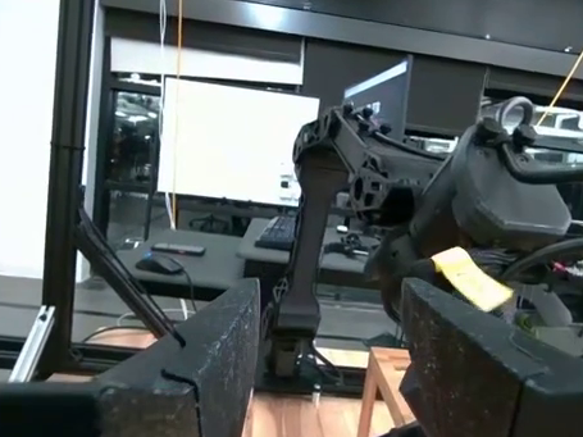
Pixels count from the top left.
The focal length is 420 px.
### Estimate the distance between the camera and pixel <470, 17>.
3.21 m

### I need the actual distance from pixel <156, 112> to pixel <461, 53>, not the on-screen one.
2.43 m

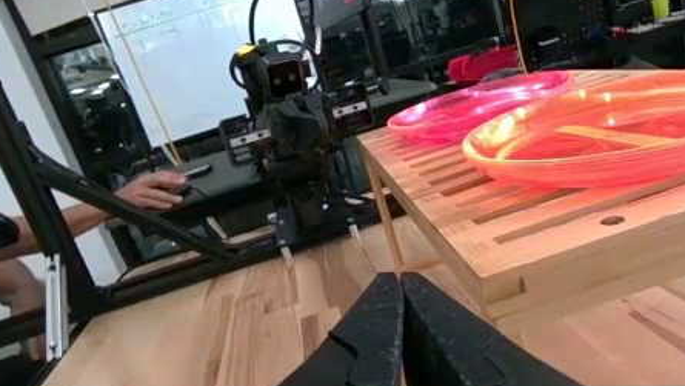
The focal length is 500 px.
### Estimate the distance between the camera and pixel <174, 332>.
0.61 m

### I need the actual distance from pixel <413, 302> to pixel <610, 262>, not the on-screen one.
0.13 m

